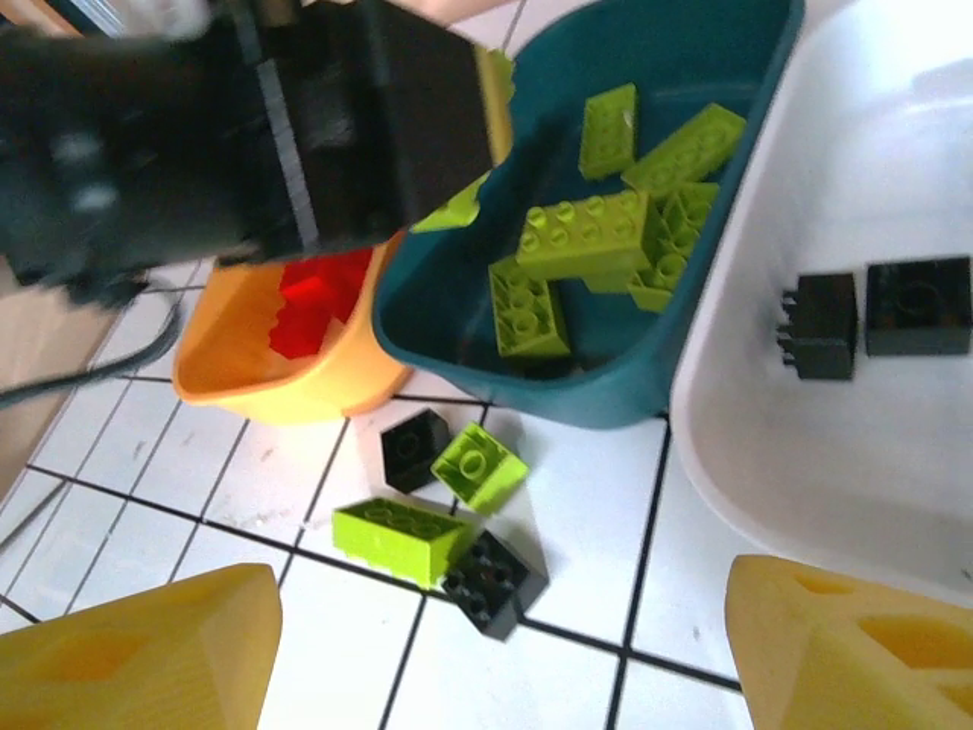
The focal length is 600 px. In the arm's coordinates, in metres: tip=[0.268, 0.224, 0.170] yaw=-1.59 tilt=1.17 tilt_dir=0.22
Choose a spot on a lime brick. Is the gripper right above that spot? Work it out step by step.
Lime brick: pixel (478, 467)
Spot straight below the gripper: (726, 712)
Gap right in the image ~ -0.088 m
Gap up in the image ~ 0.109 m
Image right, in the arm's axes = (cos(yaw), sin(yaw)) = (cos(-1.59), sin(-1.59)) = (-0.019, -1.000)
Image up, in the arm's axes = (-sin(yaw), cos(yaw)) = (1.000, -0.019)
Move = gap right * image right + gap up * image up = -0.088 * (-0.019, -1.000) + 0.109 * (1.000, -0.019) = (0.111, 0.086) m
New position = tip + move = (0.268, 0.224) + (0.111, 0.086) = (0.379, 0.310) m
Distance to move = sqrt(0.111**2 + 0.086**2) = 0.140 m
Lined up (within 0.02 m)? 0.140 >= 0.02, so no
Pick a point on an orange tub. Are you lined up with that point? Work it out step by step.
Orange tub: pixel (228, 365)
Spot straight below the gripper: (726, 712)
Gap right in the image ~ -0.270 m
Gap up in the image ~ 0.223 m
Image right, in the arm's axes = (cos(yaw), sin(yaw)) = (cos(-1.59), sin(-1.59)) = (-0.019, -1.000)
Image up, in the arm's axes = (-sin(yaw), cos(yaw)) = (1.000, -0.019)
Move = gap right * image right + gap up * image up = -0.270 * (-0.019, -1.000) + 0.223 * (1.000, -0.019) = (0.228, 0.266) m
New position = tip + move = (0.268, 0.224) + (0.228, 0.266) = (0.496, 0.490) m
Distance to move = sqrt(0.228**2 + 0.266**2) = 0.350 m
Lined up (within 0.02 m)? 0.350 >= 0.02, so no
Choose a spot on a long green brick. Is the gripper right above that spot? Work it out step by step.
Long green brick: pixel (701, 145)
Spot straight below the gripper: (726, 712)
Gap right in the image ~ 0.055 m (as if seen from straight overhead; perspective puts the point's pixel left of the landing spot)
Gap up in the image ~ 0.258 m
Image right, in the arm's axes = (cos(yaw), sin(yaw)) = (cos(-1.59), sin(-1.59)) = (-0.019, -1.000)
Image up, in the arm's axes = (-sin(yaw), cos(yaw)) = (1.000, -0.019)
Move = gap right * image right + gap up * image up = 0.055 * (-0.019, -1.000) + 0.258 * (1.000, -0.019) = (0.257, -0.060) m
New position = tip + move = (0.268, 0.224) + (0.257, -0.060) = (0.525, 0.164) m
Distance to move = sqrt(0.257**2 + (-0.060)**2) = 0.264 m
Lined up (within 0.02 m)? 0.264 >= 0.02, so no
